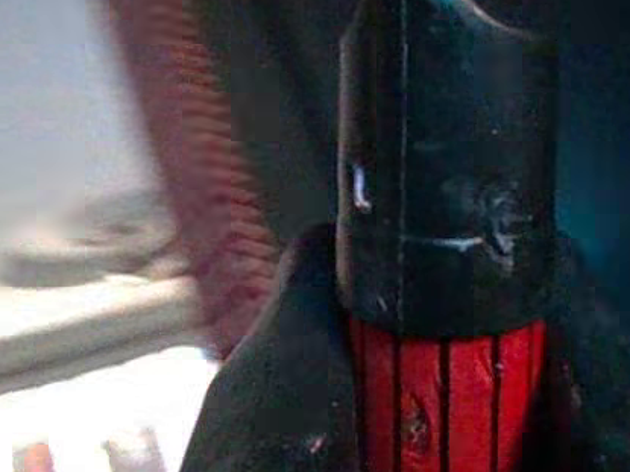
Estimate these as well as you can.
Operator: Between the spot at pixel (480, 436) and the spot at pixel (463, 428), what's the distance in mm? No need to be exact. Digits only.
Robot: 2
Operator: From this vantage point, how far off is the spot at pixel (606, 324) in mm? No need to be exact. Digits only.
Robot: 61
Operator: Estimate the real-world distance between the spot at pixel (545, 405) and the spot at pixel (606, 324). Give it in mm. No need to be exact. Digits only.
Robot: 10
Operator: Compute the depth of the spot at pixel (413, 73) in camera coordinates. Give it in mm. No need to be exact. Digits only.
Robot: 57
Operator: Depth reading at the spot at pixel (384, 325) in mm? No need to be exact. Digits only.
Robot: 61
